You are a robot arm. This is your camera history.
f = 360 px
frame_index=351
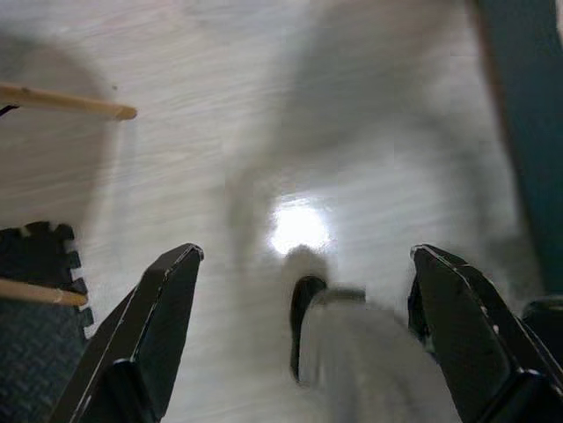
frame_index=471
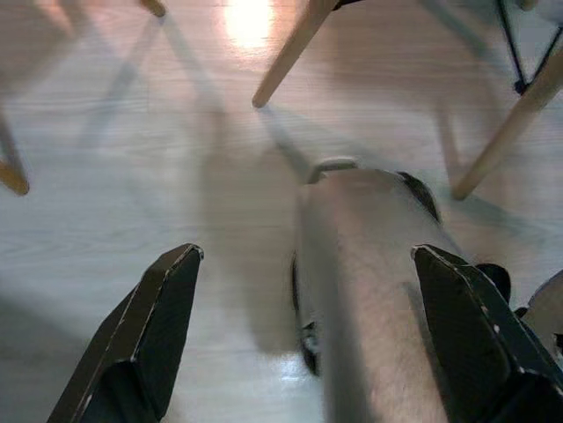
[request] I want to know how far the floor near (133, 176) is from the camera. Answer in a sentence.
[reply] Looking through the camera, the floor near (133, 176) is about 55.7 cm away.
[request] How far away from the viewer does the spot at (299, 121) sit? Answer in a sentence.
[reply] The spot at (299, 121) sits 57.6 cm from the camera.
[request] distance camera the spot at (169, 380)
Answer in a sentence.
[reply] The range from the camera to the spot at (169, 380) is 8.1 cm.
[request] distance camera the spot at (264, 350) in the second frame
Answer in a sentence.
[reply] The range from the camera to the spot at (264, 350) in the second frame is 53.7 cm.
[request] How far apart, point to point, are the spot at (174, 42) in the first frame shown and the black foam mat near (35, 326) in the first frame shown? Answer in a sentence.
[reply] Going straight from the spot at (174, 42) in the first frame shown to the black foam mat near (35, 326) in the first frame shown covers 53.6 cm.
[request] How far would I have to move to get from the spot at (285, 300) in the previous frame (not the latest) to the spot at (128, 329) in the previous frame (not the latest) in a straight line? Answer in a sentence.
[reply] The spot at (285, 300) in the previous frame (not the latest) and the spot at (128, 329) in the previous frame (not the latest) are 56.6 cm apart.
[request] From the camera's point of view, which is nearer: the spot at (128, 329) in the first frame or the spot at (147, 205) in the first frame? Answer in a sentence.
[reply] In the depth comparison of the spot at (128, 329) in the first frame and the spot at (147, 205) in the first frame, the closer one is the spot at (128, 329) in the first frame.
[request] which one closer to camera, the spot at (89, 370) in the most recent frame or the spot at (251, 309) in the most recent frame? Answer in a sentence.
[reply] In the comparison between the spot at (89, 370) in the most recent frame and the spot at (251, 309) in the most recent frame, the closer to the camera is the spot at (89, 370) in the most recent frame.
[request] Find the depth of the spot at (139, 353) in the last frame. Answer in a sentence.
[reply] The distance between the lens and the spot at (139, 353) in the last frame is 6.7 cm.
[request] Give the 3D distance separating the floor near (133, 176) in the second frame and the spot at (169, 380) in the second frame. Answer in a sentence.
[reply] Measured in 3D, the distance from the floor near (133, 176) in the second frame to the spot at (169, 380) in the second frame is 52.8 cm.
